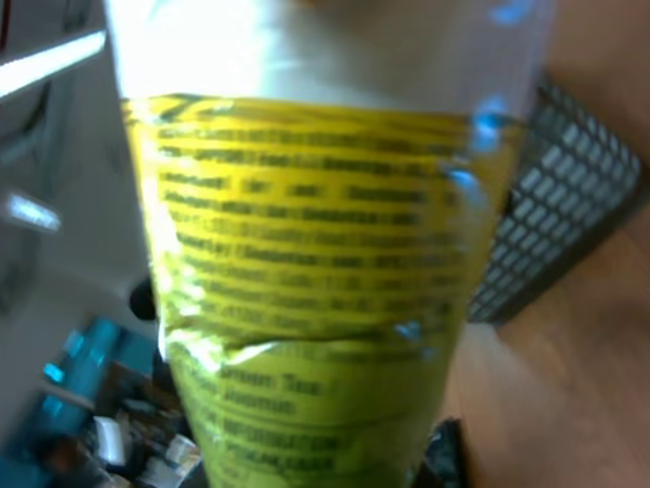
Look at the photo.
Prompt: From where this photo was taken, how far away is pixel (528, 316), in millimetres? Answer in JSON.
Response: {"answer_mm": 705}

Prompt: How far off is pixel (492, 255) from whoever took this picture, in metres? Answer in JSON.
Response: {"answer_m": 0.632}

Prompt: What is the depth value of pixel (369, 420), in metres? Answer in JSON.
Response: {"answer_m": 0.066}

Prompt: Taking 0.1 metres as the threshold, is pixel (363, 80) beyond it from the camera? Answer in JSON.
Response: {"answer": false}

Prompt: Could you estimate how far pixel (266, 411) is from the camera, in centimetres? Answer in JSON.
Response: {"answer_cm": 6.4}

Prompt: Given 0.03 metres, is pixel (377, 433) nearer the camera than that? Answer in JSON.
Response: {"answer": false}

